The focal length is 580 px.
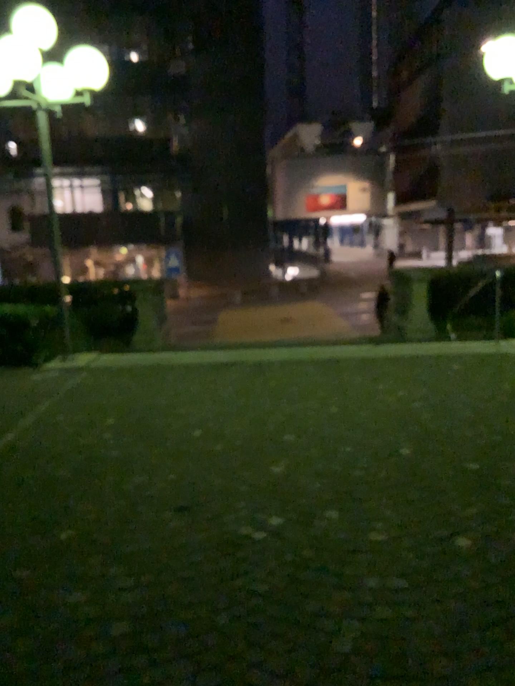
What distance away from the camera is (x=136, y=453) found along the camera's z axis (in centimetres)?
425

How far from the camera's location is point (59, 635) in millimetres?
2320

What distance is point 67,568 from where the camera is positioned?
278cm

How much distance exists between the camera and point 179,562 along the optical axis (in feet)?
9.13

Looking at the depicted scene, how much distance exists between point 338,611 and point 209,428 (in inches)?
98.1

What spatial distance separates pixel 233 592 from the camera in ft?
8.32

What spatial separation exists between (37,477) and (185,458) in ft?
3.23

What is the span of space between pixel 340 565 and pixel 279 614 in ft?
1.48

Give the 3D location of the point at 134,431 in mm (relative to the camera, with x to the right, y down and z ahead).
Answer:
(-991, 779, 4719)

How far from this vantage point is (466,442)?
165 inches

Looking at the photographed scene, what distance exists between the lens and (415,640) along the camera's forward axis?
2.20m

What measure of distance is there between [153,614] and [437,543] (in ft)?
4.61

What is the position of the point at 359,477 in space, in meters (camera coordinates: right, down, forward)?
(0.65, 0.90, 3.70)

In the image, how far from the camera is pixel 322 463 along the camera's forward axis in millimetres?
3945

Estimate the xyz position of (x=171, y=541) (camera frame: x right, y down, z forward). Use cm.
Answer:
(-43, 106, 299)

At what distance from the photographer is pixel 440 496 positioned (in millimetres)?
3393
